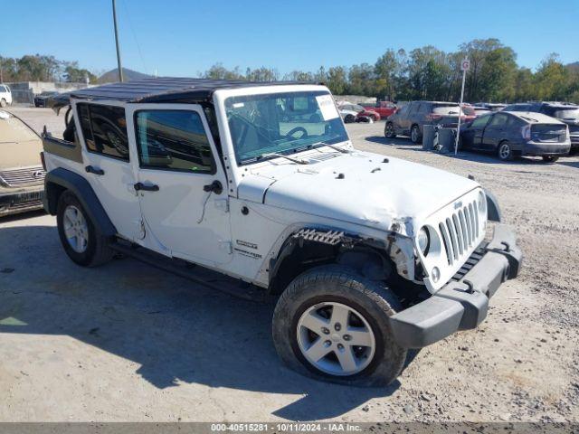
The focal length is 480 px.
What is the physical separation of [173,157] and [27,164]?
4587 mm

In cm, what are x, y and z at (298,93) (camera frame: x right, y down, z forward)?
(8, -114, 443)

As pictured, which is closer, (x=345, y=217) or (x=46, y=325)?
(x=345, y=217)

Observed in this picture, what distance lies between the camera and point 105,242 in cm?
499

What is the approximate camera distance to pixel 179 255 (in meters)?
4.13

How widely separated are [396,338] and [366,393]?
58cm

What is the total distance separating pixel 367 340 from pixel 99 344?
216cm

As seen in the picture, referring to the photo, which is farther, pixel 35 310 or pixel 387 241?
pixel 35 310

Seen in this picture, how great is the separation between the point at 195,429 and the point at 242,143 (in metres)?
2.01

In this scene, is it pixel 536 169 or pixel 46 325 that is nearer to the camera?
pixel 46 325

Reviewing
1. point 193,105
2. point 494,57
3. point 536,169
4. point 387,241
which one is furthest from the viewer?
point 494,57

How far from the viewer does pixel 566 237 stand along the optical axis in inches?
249

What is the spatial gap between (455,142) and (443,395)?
43.7 feet

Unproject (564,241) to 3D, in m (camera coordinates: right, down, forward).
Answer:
(3.55, 0.32, 6.16)

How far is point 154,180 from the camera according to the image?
4090 mm

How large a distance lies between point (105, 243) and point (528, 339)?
13.4ft

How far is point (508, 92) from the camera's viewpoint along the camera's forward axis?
66.1 m

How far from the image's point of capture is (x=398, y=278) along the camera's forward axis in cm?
328

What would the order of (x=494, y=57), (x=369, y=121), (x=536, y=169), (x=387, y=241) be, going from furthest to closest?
(x=494, y=57) → (x=369, y=121) → (x=536, y=169) → (x=387, y=241)

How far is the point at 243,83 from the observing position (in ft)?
13.7

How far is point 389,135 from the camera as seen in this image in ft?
65.6

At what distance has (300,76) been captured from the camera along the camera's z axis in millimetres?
54156

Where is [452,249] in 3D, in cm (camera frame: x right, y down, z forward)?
(115, 23, 336)
